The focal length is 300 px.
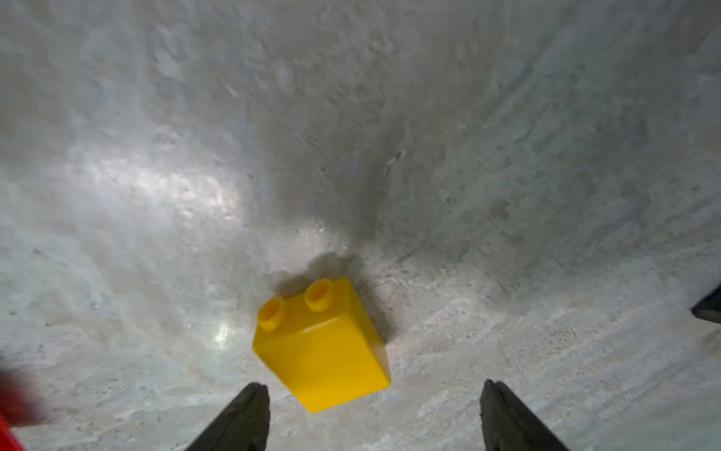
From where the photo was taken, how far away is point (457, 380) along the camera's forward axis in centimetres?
14.1

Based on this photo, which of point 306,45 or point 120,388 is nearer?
point 306,45

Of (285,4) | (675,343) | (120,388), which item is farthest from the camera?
(675,343)

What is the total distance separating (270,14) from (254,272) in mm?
65

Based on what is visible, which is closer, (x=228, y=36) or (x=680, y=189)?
(x=228, y=36)

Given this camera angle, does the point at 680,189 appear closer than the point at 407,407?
Yes

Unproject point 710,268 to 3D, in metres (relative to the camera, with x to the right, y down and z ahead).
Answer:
(0.145, 0.017, 0.118)

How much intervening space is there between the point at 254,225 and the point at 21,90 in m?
0.053

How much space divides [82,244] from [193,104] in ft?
0.166

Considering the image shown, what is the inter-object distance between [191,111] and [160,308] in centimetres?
6.3

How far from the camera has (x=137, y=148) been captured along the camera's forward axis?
7.3cm

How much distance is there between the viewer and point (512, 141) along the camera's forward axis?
83 millimetres

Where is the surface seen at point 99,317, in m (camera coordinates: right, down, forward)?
(-0.083, 0.028, 0.097)

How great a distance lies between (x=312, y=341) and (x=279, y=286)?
0.022 metres

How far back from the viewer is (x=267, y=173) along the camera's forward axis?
0.079 meters

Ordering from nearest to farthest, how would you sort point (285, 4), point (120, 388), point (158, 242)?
1. point (285, 4)
2. point (158, 242)
3. point (120, 388)

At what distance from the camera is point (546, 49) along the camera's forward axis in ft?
0.235

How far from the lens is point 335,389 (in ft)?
0.325

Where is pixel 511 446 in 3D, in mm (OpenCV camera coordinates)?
(41, 55, 78)

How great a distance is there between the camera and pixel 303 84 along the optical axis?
0.070m

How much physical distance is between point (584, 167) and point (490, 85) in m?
0.042

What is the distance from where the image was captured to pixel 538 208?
95 mm

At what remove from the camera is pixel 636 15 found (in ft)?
0.229
